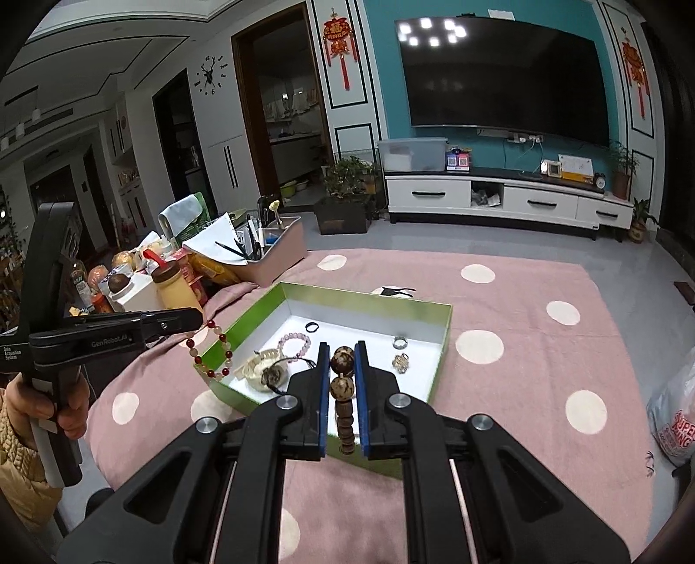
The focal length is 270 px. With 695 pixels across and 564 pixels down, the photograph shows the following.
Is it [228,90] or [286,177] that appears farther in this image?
[286,177]

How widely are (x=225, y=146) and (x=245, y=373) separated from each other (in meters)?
2.867

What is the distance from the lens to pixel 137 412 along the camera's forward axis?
0.294m

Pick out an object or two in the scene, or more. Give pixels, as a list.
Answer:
- brown-bead bracelet [343,386]

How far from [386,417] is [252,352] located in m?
0.353

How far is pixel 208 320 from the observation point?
48.2 cm

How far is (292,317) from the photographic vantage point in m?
0.459

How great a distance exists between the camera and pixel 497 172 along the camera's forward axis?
153.4cm

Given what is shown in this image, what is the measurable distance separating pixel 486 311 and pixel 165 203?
3981 mm

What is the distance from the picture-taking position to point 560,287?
395mm

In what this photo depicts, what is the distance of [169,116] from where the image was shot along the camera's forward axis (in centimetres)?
275.0

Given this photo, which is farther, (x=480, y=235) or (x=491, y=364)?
(x=480, y=235)

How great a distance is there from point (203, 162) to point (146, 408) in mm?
3194

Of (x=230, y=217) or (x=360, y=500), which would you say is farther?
(x=230, y=217)

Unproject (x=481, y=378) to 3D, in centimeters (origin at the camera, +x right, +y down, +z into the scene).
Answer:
(17.4, 12.3, 29.1)

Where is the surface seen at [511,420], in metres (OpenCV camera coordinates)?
(0.190, 0.157, 0.229)

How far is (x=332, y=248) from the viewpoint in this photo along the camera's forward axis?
5.800 feet

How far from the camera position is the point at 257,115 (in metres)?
2.265
